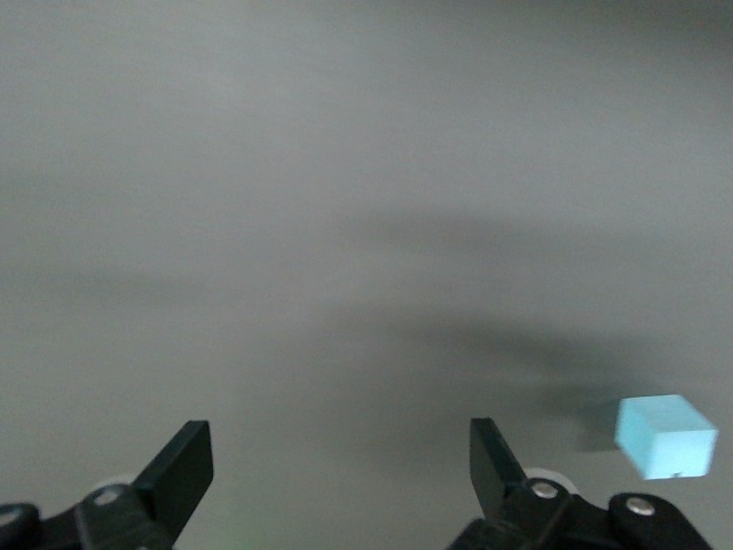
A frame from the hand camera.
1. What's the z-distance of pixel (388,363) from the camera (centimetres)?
46.6 centimetres
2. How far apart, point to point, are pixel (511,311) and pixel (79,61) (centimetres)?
44.7 centimetres
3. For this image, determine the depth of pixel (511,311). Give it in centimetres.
44.8 centimetres
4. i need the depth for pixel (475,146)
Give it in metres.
0.394 metres
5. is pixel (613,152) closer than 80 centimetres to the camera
yes
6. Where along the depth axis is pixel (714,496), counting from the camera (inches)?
21.2 inches
